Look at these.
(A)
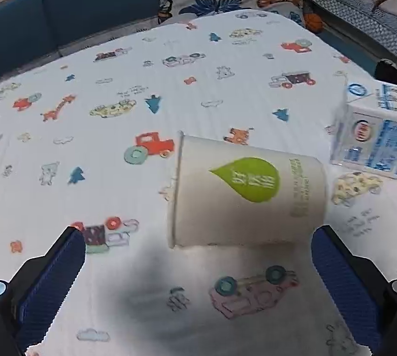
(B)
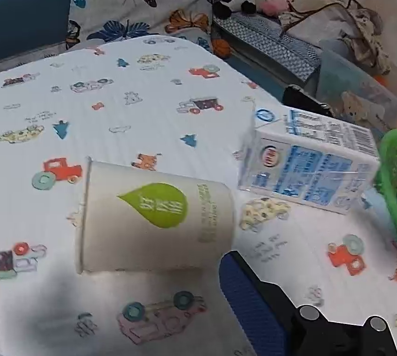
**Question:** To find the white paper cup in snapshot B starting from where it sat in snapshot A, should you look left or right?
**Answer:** left

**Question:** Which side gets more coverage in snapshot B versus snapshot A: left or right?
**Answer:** right

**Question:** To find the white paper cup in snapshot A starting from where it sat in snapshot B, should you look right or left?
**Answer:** right

